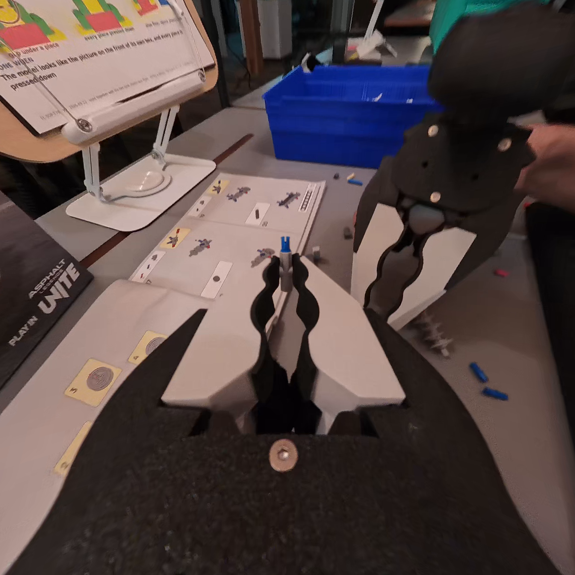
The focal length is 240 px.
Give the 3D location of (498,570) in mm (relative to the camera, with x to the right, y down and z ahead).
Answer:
(32, 43, 37)

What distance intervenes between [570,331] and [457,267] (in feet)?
0.477

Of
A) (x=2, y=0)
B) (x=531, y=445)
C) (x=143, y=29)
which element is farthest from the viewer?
(x=143, y=29)

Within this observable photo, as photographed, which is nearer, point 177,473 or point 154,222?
point 177,473

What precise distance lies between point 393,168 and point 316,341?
5.86 inches

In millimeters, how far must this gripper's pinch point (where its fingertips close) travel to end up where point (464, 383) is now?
182

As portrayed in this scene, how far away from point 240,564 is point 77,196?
1.862 ft

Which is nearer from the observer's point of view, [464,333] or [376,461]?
[376,461]

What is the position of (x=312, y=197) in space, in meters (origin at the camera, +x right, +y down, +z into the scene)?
(0.039, -0.141, 0.375)

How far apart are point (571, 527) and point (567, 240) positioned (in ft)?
0.884

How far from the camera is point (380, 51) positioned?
3.432 feet

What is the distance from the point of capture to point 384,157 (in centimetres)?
17.5

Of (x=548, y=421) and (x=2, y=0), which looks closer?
(x=548, y=421)

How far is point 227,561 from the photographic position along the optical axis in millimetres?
37

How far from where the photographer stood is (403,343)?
0.267 ft

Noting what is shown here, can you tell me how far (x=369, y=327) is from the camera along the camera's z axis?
88mm

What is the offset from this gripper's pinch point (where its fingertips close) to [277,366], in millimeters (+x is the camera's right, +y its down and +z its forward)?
(-9, 86, 66)

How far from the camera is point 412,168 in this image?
16.4cm

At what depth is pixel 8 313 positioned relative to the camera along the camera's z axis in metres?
0.218

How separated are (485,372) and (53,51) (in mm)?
498

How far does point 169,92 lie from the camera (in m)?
0.307

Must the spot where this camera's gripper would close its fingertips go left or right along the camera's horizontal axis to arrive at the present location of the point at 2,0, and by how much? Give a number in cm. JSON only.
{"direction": "left", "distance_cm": 24.6}

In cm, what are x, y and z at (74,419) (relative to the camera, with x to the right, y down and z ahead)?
(-17.3, 10.7, 19.7)

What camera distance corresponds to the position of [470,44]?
0.269 ft

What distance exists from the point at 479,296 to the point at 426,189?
0.525ft

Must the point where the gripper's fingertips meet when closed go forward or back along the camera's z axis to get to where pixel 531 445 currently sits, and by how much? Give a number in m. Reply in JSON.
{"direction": "forward", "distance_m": 0.021}

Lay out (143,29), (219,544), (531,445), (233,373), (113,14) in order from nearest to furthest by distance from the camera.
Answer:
1. (219,544)
2. (233,373)
3. (531,445)
4. (113,14)
5. (143,29)
